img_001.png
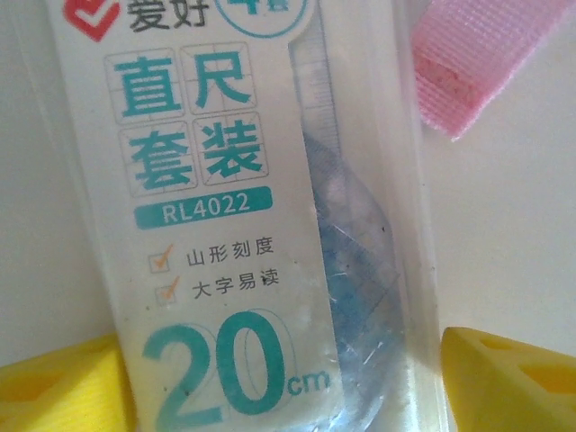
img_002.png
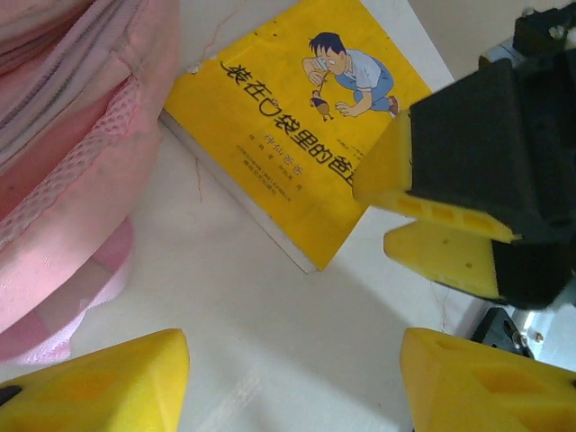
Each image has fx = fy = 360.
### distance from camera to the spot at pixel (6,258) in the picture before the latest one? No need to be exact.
Its depth is about 9 centimeters.

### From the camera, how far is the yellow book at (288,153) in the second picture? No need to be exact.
That's 23 centimeters.

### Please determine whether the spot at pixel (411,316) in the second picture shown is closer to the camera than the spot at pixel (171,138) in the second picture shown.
no

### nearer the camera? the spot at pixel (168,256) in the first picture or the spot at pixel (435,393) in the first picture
The spot at pixel (168,256) in the first picture is in front.

